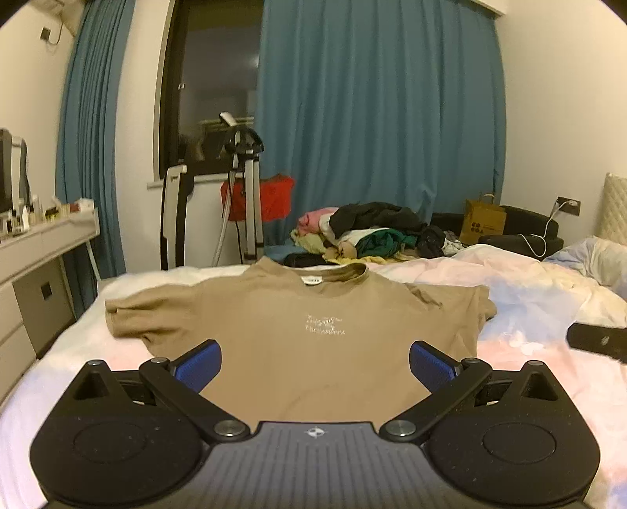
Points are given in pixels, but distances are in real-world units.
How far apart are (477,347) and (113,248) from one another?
6.849ft

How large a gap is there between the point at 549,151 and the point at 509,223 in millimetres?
614

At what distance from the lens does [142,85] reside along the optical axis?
1433 mm

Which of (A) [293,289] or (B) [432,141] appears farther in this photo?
(B) [432,141]

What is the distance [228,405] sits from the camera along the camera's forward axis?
0.290 meters

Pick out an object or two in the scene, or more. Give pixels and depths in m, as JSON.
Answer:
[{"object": "bed", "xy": [549, 309], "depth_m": 0.512}, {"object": "tan T-shirt", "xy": [298, 352], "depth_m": 0.386}]

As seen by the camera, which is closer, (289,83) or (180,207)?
(180,207)

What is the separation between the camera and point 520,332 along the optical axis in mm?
453

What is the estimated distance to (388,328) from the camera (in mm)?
457

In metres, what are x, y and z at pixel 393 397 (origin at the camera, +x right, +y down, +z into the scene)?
(0.088, 0.149, 0.314)

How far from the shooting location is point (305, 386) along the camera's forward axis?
0.325 m

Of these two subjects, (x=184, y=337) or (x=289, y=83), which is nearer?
(x=184, y=337)

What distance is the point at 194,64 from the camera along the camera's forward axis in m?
1.571

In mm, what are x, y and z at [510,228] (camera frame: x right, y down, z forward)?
(1301, -285, 1659)

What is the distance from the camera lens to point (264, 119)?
153.7 centimetres

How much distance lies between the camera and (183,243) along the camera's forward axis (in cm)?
121.3

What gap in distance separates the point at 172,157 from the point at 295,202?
0.946 m

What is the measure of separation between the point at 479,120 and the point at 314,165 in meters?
1.308
